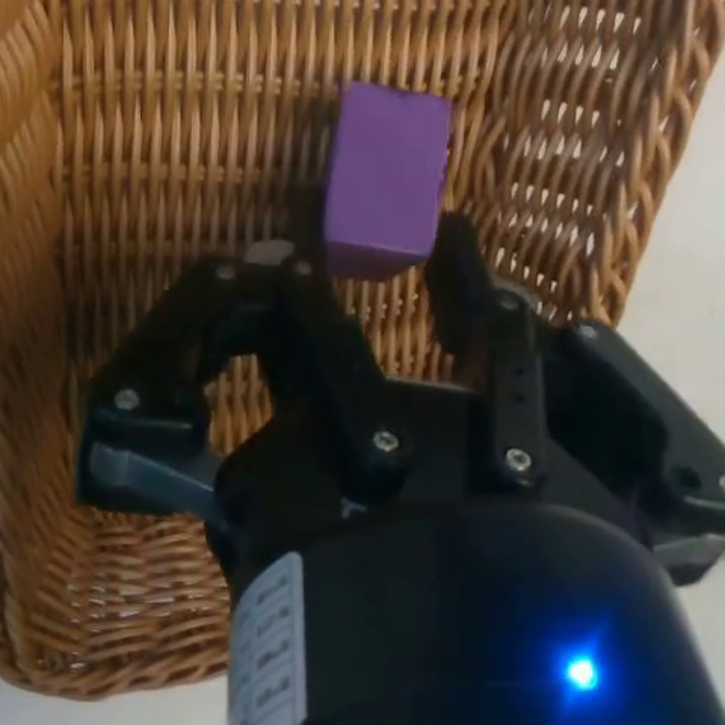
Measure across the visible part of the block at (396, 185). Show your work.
True span ≈ 2.7 cm
Edge pixels: (330, 176), (442, 192)
Span in pixels = √((442 - 330)² + (192 - 176)²) = 113 px
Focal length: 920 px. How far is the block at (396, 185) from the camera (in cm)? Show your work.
Distance from the camera = focal length · true span / span in pixels = 920 · 2.7 / 113 = 22.0 cm
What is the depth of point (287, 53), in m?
0.259
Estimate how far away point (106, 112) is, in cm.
26.0
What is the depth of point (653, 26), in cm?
23.5
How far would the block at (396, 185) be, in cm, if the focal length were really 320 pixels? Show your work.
Distance from the camera = focal length · true span / span in pixels = 320 · 2.7 / 113 = 7.6 cm
